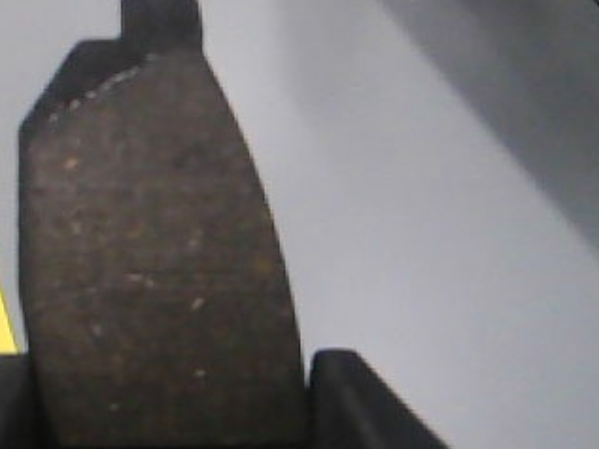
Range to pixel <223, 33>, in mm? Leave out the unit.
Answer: 1915
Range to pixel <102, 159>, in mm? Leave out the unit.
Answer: 136
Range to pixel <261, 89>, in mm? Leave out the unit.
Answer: 1810
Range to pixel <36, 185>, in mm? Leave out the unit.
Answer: 132
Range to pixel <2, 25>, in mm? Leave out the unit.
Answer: 1782
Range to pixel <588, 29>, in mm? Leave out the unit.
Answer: 2169
